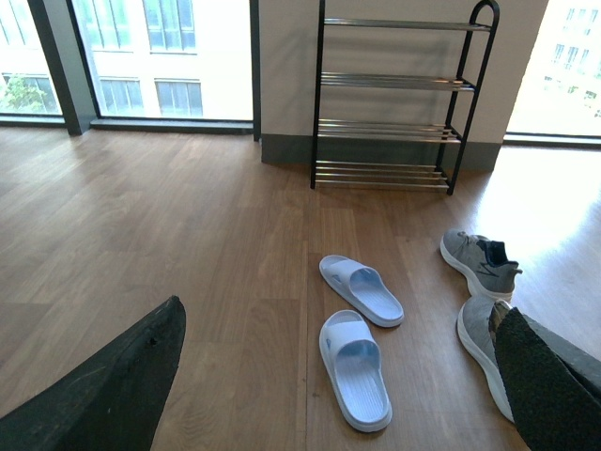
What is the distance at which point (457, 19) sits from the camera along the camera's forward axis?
1.162 metres

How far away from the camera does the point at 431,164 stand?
148.8 cm

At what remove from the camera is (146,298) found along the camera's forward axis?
0.817m

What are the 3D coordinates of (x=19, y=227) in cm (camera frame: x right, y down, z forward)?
(-79.8, -0.8, 105.4)

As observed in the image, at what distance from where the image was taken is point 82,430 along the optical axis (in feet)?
0.199

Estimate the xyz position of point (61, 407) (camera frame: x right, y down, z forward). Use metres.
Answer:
(-0.040, 0.029, 0.062)

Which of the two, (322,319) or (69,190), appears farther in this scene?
(69,190)

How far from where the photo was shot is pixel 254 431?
58.3 centimetres

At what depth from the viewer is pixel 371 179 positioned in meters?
1.370

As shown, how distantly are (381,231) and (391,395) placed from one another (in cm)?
52.5

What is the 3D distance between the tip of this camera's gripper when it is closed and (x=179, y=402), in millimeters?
617

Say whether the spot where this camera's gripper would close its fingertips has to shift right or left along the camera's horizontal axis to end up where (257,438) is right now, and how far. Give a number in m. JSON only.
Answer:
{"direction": "left", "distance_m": 0.074}

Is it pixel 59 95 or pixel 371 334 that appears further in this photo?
pixel 59 95

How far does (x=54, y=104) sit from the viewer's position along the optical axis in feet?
6.399

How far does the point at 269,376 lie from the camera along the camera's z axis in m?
0.666

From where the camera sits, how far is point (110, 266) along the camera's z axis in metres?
0.910

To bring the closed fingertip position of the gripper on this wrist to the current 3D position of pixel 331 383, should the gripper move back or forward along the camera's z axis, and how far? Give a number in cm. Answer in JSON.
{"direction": "forward", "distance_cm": 55.6}

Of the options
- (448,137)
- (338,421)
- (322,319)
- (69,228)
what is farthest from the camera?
(448,137)

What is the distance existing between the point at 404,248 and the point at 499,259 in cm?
23.6

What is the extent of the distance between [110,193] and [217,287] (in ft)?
2.131

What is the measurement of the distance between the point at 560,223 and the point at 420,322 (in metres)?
0.710

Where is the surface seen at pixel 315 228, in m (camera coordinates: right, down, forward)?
(0.046, -0.006, 1.080)

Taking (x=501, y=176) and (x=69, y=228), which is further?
(x=501, y=176)

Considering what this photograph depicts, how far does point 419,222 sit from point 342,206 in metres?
0.242

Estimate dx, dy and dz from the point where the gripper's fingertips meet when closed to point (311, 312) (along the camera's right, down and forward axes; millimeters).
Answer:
(15, 152, 694)

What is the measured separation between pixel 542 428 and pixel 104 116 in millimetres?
2215

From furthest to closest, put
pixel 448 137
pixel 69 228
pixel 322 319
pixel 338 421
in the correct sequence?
pixel 448 137 → pixel 69 228 → pixel 322 319 → pixel 338 421
